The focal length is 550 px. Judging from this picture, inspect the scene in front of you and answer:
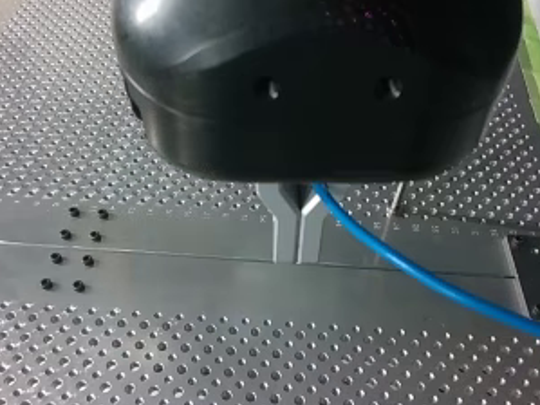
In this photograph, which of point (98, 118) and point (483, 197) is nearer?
point (483, 197)

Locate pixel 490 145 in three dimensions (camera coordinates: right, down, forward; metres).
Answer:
(0.262, -0.067, 0.666)

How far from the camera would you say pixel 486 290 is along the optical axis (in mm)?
526

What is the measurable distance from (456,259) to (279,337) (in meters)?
0.198

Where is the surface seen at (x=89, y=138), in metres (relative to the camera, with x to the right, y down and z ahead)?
(-0.214, -0.076, 0.650)

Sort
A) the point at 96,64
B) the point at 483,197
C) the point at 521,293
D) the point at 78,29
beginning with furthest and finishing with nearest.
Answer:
the point at 78,29
the point at 96,64
the point at 483,197
the point at 521,293

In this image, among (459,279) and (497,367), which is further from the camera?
(459,279)

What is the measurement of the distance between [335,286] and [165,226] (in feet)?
0.602

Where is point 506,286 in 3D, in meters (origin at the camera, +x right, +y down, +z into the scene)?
(0.226, 0.081, 0.530)

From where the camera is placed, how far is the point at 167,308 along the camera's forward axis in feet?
1.632

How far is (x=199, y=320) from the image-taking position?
49.4cm

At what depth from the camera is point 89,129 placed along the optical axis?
660mm

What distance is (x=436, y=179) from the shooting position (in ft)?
2.046

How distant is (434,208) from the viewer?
1.948 feet

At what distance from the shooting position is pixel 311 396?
17.57 inches

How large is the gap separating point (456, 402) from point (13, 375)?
0.366 m

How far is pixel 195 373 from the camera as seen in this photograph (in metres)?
0.456

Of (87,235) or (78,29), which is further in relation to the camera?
(78,29)

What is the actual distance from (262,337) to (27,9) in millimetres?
651

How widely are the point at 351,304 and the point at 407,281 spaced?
0.207 ft

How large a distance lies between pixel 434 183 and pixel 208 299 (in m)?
0.288

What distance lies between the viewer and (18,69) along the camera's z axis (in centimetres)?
73.5

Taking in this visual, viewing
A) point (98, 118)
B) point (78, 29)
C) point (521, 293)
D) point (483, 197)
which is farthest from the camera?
point (78, 29)
